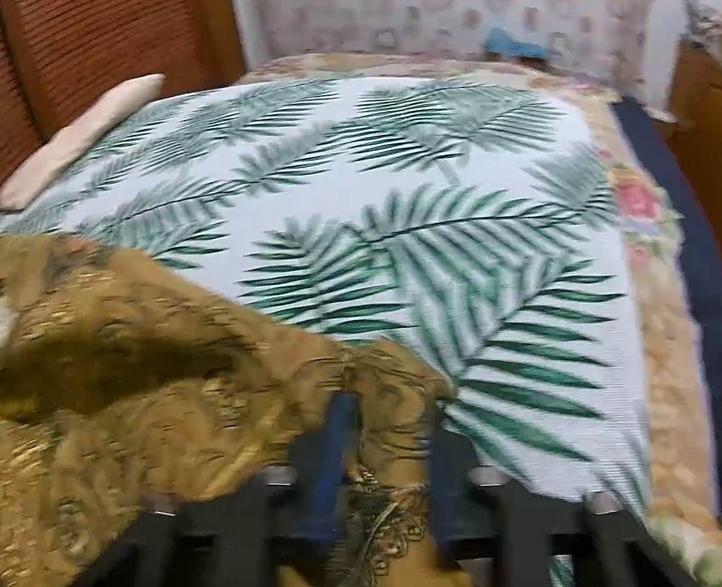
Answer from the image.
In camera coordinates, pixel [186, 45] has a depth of 96.3 centimeters.
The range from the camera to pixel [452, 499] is 7.1 centimeters.
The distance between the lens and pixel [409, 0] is 147.8 centimeters.
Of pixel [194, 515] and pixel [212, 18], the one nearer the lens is pixel [194, 515].
